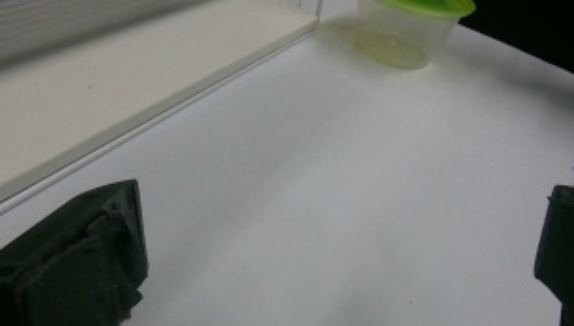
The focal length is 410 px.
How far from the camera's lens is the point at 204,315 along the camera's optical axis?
0.169 meters

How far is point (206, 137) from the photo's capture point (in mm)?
254

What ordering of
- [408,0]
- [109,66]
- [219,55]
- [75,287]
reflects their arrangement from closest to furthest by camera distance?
[75,287]
[109,66]
[219,55]
[408,0]

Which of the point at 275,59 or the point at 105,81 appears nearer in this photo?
the point at 105,81

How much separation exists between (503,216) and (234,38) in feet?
0.770

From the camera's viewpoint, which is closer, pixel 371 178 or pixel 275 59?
pixel 371 178

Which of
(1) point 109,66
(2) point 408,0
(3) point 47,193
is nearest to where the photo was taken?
(3) point 47,193

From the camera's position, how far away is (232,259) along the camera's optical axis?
0.630 ft

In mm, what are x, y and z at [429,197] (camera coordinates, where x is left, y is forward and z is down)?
(-89, 249, 22)

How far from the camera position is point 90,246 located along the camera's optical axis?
70 millimetres

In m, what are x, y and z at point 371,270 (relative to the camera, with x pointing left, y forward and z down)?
(-0.042, 0.200, 0.054)

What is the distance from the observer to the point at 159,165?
9.03 inches

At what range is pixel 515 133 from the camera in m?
0.327

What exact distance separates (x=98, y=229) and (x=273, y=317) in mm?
117

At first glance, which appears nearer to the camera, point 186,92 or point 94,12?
point 186,92

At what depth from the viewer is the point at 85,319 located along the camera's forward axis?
0.069 meters

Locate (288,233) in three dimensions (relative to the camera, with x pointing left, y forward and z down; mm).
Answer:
(-1, 209, 36)

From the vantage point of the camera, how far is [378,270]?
20.1 centimetres

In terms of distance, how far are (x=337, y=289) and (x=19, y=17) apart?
0.280m

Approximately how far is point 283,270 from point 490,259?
0.119 meters

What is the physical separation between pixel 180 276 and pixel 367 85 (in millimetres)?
229

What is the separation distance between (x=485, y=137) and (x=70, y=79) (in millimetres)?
294

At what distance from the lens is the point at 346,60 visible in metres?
0.367
